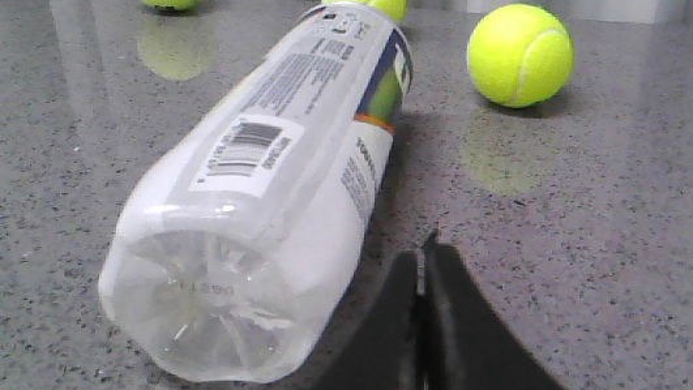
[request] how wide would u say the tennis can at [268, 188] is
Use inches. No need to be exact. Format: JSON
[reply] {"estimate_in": 3}
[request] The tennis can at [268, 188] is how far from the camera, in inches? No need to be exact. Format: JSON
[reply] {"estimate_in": 7}
